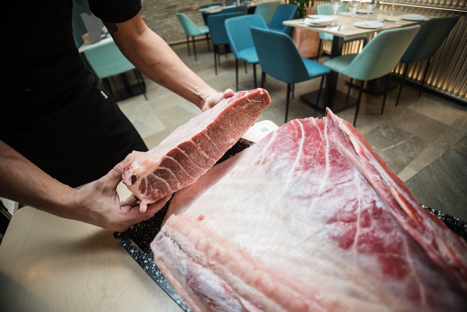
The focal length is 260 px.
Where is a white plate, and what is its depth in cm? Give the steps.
Location: (322, 19)
Edge pixels: (305, 21), (336, 18)
Size in the image = sqrt((336 - 305)**2 + (21 - 18)**2) = 31 px
True size ~ 25.6 cm
Depth = focal length * true size / size in the image = 260 * 25.6 / 31 = 214.7 cm
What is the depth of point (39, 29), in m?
0.884
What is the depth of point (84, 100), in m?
1.049
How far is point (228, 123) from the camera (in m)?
0.879
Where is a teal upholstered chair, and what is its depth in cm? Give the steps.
Location: (374, 58)
Edge pixels: (347, 93), (419, 25)
Size in the image = sqrt((419 - 347)**2 + (93 - 25)**2) = 99 px
True size ~ 67.1 cm
Depth = focal length * true size / size in the image = 260 * 67.1 / 99 = 176.2 cm
